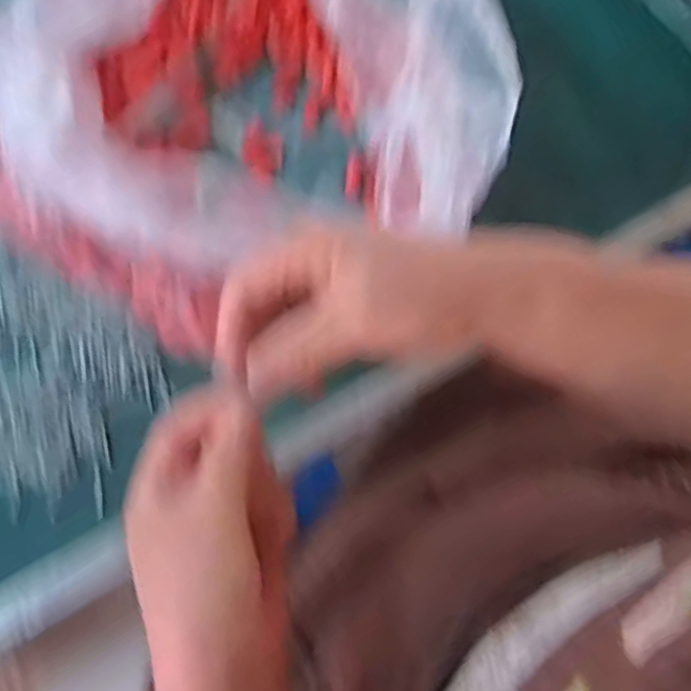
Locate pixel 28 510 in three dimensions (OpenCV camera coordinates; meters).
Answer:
(-0.209, 0.107, 0.451)

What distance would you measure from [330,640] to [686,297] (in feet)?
0.917

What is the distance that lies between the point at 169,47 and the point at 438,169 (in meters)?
0.230

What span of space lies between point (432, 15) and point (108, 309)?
11.66 inches

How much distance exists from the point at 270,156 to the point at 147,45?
0.420ft

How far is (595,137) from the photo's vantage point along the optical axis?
571mm

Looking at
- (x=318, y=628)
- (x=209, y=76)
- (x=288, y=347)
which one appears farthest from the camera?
(x=209, y=76)

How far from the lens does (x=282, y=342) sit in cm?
32.3

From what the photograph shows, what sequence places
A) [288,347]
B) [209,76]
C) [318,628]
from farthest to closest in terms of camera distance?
1. [209,76]
2. [318,628]
3. [288,347]

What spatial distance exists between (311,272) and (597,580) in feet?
0.555

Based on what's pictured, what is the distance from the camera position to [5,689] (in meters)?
0.540

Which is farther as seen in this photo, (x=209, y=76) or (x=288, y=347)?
(x=209, y=76)

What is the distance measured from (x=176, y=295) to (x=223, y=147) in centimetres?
13.0

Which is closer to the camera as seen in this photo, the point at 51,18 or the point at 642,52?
the point at 51,18

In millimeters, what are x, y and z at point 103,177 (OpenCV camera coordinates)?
(-162, -112, 449)

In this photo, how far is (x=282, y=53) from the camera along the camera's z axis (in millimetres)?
539

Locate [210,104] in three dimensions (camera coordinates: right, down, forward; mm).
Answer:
(-105, -186, 526)

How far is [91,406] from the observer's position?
470 mm

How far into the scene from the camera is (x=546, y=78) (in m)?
0.569

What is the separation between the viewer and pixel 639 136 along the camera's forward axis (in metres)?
0.564

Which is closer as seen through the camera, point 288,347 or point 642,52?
point 288,347

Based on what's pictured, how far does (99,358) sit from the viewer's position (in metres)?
0.474

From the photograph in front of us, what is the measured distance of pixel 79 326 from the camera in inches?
18.69
